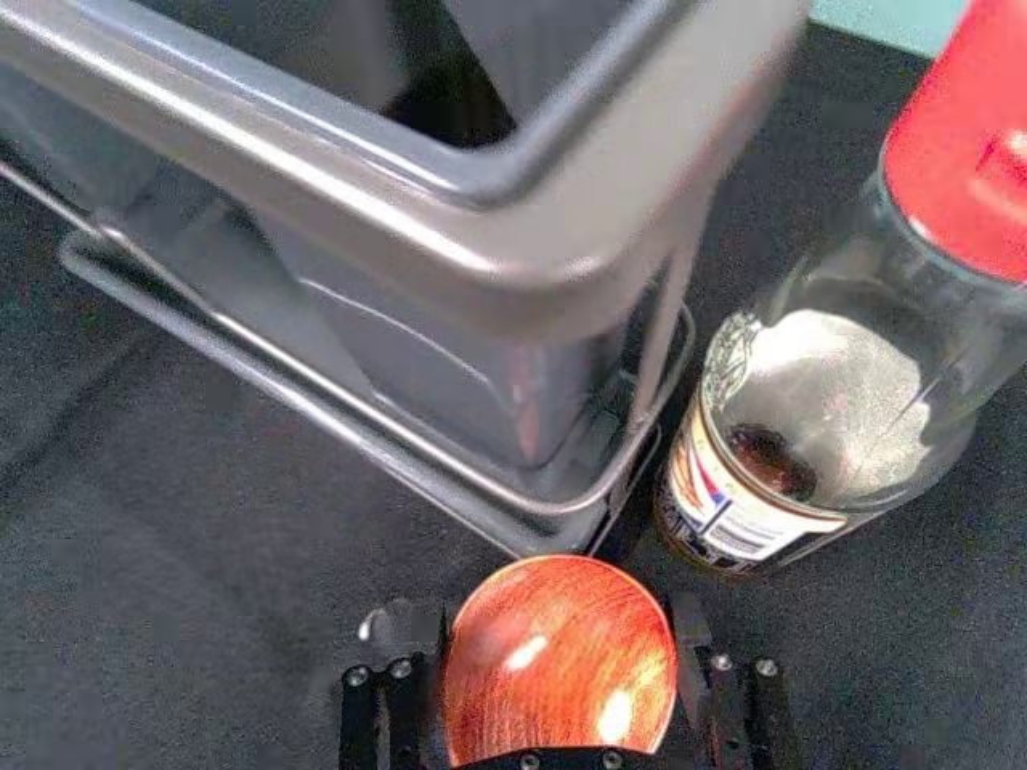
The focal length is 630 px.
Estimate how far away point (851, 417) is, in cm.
10.2
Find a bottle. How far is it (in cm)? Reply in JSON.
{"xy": [840, 397], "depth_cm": 10.1}
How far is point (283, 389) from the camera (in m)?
0.21
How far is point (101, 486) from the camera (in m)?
0.22
